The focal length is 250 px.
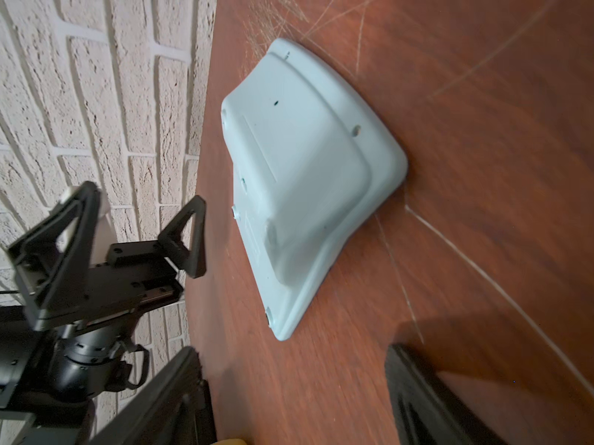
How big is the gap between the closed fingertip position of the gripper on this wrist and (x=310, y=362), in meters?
0.065

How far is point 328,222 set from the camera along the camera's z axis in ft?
0.316

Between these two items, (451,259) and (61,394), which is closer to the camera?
(451,259)

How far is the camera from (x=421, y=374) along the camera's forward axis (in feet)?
0.261

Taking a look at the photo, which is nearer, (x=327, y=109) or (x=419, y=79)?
(x=419, y=79)

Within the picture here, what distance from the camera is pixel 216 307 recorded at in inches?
15.84

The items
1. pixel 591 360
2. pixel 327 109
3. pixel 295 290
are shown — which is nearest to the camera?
pixel 591 360

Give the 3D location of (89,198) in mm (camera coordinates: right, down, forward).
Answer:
(-140, -15, 167)

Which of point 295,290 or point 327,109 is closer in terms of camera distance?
point 327,109

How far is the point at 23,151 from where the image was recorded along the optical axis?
36.5cm

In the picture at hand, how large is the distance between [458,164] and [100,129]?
0.480m

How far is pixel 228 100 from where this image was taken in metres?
0.149

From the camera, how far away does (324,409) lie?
5.63 inches

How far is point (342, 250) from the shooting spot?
0.120 metres

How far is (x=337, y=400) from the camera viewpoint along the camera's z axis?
133 millimetres

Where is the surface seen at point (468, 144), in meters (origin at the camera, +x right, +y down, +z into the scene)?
(0.047, -0.020, 0.069)

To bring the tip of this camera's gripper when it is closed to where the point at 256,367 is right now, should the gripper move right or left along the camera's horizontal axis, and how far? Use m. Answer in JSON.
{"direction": "left", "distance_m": 0.039}

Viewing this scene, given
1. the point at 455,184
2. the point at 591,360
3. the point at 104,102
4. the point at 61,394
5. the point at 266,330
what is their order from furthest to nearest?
the point at 104,102 > the point at 61,394 > the point at 266,330 > the point at 455,184 > the point at 591,360

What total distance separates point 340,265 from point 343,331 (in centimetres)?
3.0

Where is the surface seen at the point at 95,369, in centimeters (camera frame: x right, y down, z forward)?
(-21.1, 14.4, 26.2)

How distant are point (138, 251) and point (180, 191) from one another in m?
0.257

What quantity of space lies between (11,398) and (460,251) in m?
0.387

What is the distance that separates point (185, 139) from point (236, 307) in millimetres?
298

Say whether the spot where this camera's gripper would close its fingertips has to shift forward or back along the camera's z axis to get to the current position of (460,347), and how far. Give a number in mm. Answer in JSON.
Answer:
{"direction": "back", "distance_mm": 21}

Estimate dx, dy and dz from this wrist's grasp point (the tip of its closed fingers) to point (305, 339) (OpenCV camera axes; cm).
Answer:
(0.5, 1.8, 5.9)

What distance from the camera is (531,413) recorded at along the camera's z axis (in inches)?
2.45

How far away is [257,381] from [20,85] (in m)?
0.443
